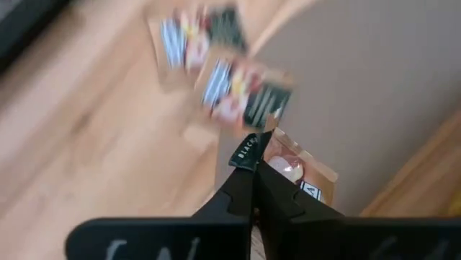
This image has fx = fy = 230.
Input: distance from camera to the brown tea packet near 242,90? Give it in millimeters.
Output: about 189 millimeters
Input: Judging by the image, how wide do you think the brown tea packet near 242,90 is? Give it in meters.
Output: about 0.074 meters
